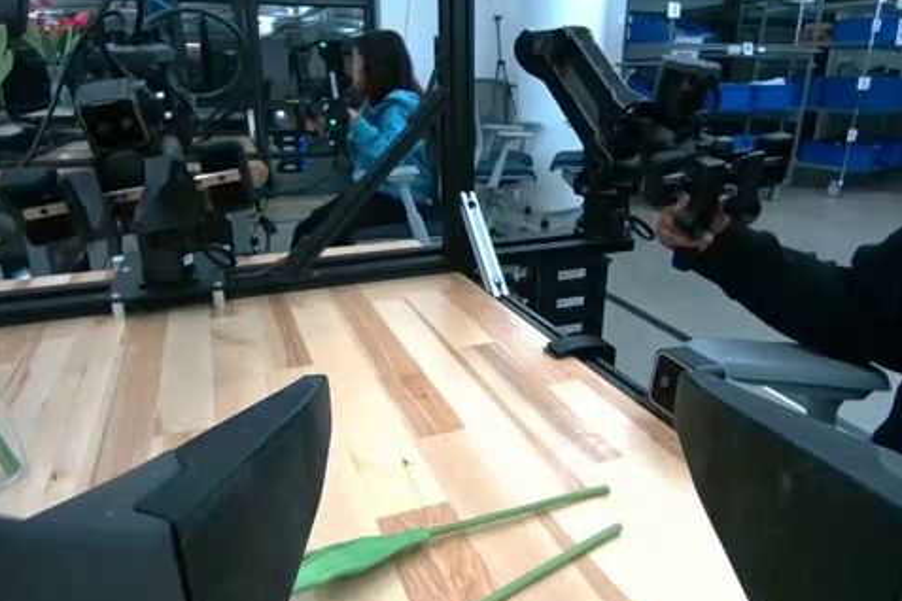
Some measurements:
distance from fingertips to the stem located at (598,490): 32 cm
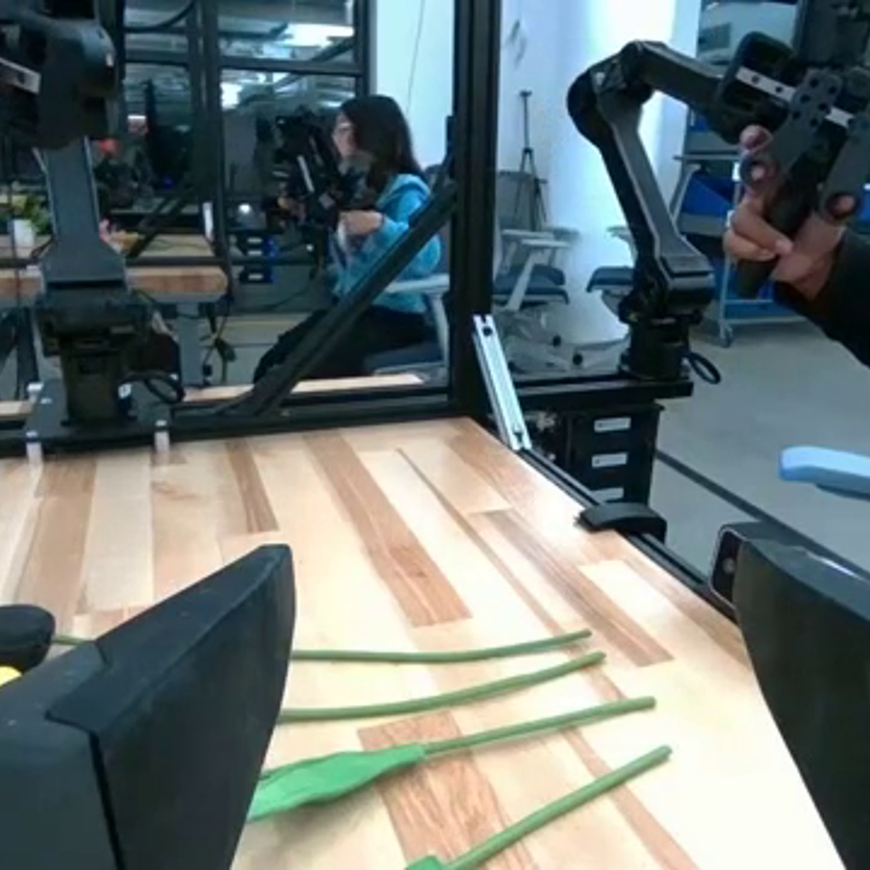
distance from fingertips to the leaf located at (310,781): 28 cm
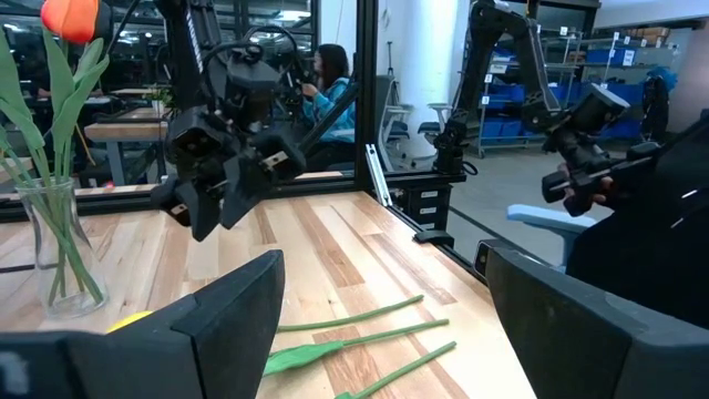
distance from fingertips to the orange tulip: 36 cm
